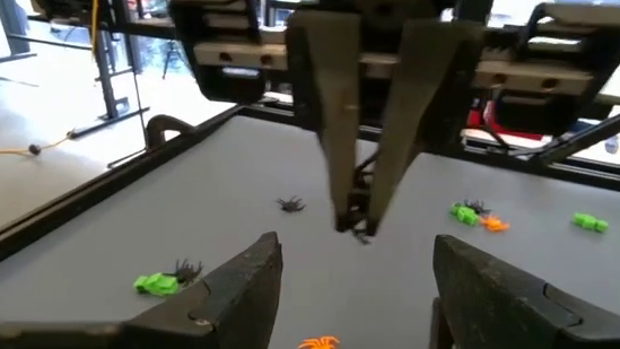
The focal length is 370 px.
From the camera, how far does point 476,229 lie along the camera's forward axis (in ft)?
1.359

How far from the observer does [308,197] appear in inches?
17.72

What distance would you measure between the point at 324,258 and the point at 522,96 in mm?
239

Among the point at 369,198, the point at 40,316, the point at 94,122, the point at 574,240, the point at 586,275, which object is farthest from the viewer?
the point at 94,122

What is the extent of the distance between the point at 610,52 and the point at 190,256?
12.97 inches

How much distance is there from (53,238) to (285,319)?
241 millimetres

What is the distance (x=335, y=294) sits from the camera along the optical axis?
314 millimetres

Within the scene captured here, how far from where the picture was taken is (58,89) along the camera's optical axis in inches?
129.36

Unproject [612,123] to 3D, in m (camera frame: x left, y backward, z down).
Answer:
(-0.417, -0.497, -0.070)

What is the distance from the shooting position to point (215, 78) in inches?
6.97

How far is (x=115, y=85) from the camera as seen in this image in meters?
2.922

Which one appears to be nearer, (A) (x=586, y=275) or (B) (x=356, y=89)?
(B) (x=356, y=89)

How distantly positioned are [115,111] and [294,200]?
9.068 feet

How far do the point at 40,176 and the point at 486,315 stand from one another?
245.4 cm

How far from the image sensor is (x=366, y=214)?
12.0cm

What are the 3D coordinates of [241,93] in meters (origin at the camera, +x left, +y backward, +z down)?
(0.034, -0.185, -0.041)

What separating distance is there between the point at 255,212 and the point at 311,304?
0.142 meters

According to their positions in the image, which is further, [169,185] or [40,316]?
[169,185]

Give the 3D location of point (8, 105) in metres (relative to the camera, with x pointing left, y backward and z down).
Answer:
(2.357, -2.877, -0.538)

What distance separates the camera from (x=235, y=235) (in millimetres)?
375

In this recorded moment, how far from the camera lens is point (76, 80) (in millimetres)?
3375

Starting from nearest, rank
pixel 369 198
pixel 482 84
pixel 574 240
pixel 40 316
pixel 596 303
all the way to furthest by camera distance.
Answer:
1. pixel 369 198
2. pixel 482 84
3. pixel 40 316
4. pixel 596 303
5. pixel 574 240
